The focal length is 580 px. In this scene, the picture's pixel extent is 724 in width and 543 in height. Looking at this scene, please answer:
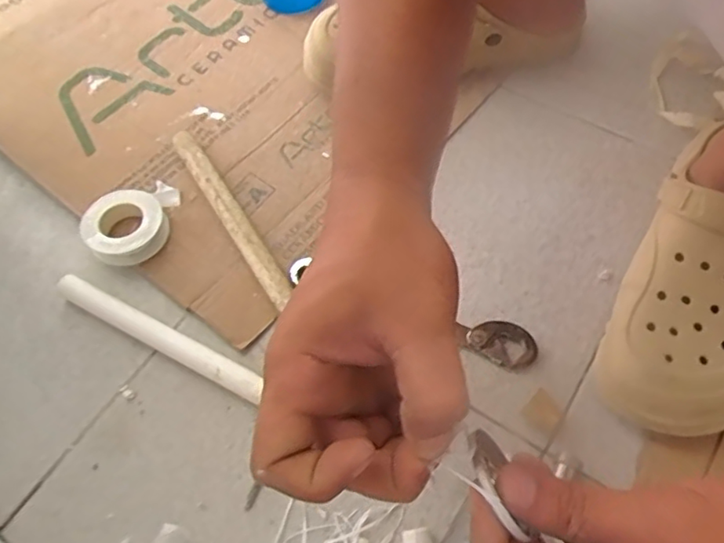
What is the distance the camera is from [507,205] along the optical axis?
1.689 ft

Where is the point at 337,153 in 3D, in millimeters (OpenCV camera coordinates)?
(-10, -52, 258)

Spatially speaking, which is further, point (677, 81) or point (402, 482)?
point (677, 81)

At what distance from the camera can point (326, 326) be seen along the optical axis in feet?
0.734

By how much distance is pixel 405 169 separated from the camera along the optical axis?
0.259 m

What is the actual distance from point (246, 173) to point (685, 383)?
0.405 meters

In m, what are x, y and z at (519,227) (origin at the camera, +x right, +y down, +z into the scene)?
(0.140, -0.039, 0.503)

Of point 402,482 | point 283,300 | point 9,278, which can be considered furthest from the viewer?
point 9,278

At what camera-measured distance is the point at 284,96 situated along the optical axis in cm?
59.5

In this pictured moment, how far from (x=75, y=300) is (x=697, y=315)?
48.2 centimetres

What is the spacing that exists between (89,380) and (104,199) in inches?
6.05

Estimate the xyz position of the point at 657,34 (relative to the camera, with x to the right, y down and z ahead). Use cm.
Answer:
(29.7, -23.7, 56.2)

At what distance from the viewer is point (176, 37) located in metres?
0.636

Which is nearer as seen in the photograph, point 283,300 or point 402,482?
point 402,482

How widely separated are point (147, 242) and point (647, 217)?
0.429 metres

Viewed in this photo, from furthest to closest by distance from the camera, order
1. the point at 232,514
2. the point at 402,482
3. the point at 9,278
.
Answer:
the point at 9,278 > the point at 232,514 > the point at 402,482

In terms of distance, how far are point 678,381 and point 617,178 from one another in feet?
0.706

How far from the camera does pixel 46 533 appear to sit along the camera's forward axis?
42.7cm

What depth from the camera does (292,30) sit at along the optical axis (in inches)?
24.79

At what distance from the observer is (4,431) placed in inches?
18.30

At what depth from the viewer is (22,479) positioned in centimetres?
44.5

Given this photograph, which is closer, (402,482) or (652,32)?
(402,482)

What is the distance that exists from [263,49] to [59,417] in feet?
1.327
